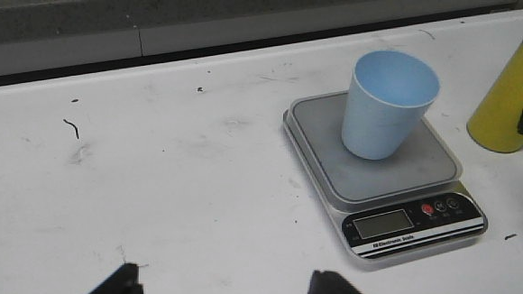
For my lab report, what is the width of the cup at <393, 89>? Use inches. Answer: roughly 2.6 in
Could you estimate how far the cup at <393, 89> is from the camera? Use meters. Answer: Its depth is about 0.430 m.
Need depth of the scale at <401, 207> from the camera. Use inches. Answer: Close to 16.8 in.
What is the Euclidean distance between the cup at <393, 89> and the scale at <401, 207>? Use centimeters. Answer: 11.4 cm or so.
